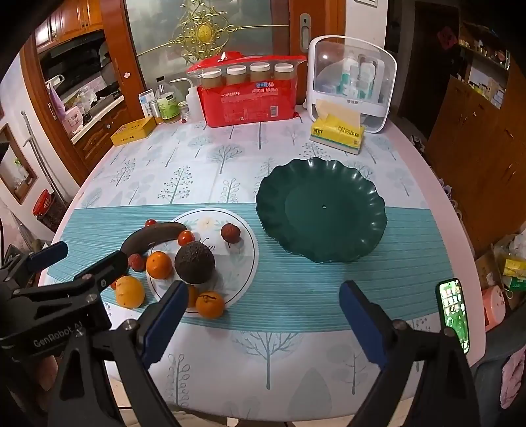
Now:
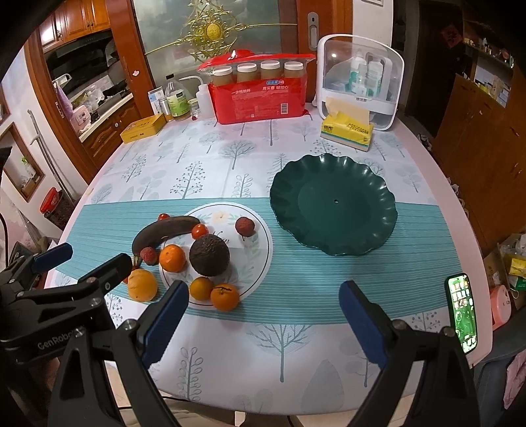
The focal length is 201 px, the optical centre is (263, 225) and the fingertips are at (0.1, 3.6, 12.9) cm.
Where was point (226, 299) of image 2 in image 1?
[211, 307]
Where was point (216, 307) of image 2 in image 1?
[201, 315]
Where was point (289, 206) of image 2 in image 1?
[275, 212]
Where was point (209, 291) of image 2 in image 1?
[194, 299]
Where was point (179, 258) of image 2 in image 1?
[165, 265]
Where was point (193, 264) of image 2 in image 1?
[178, 272]
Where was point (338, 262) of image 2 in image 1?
[325, 269]
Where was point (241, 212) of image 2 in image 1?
[227, 218]
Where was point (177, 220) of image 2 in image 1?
[164, 226]
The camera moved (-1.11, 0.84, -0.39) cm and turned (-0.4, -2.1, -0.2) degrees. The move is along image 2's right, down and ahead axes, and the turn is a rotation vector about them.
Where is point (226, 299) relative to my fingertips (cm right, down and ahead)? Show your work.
Match in image 1: (211, 307)
Lens distortion: small
Corrected for the turn = (211, 307) rotated by (0.4, 2.1, 0.2) degrees = (219, 304)
Disparity in x = 219 - 226 = -7 px, too small to triangulate
Depth ≈ 24.8 cm
Right of the camera ≈ -4.9 cm
Down from the camera ≈ 9.6 cm
From the fingertips = (right, down, depth) - fingertips = (-4.9, 9.6, 24.8) - (0.1, 3.6, 12.9) = (-5.0, 6.0, 11.9) cm
Between the fingers? no
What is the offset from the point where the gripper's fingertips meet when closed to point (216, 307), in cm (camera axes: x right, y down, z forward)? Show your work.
Match in image 1: (201, 315)
Lens distortion: too large to triangulate
Depth ≈ 25.4 cm
Right of the camera ≈ -6.5 cm
Down from the camera ≈ 11.2 cm
From the fingertips = (right, down, depth) - fingertips = (-6.5, 11.2, 25.4) - (0.1, 3.6, 12.9) = (-6.6, 7.6, 12.5) cm
Between the fingers? no
